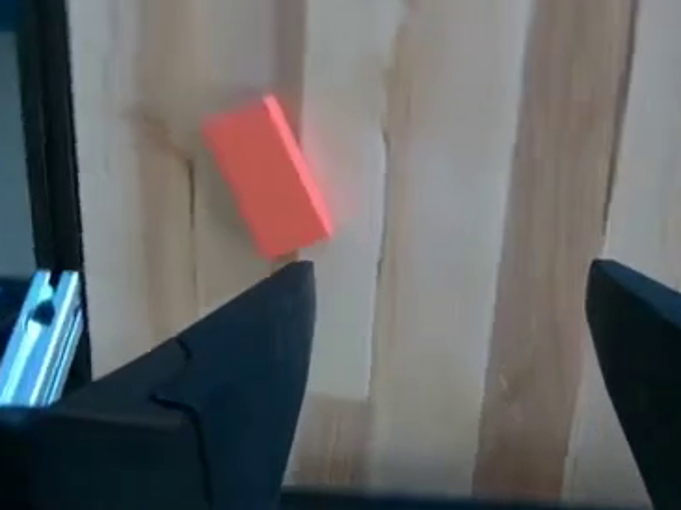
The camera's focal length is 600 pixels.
<question>Relative to the red block seen at (268, 179), is the gripper on the right or the left in this photo?
Options: left | right</question>
<answer>right</answer>
<question>The dark frame rail seen at (43, 125) is fixed in place; which horizontal direction should the red block seen at (268, 179) be shifted to reach it?
Options: left | right</question>
<answer>left</answer>
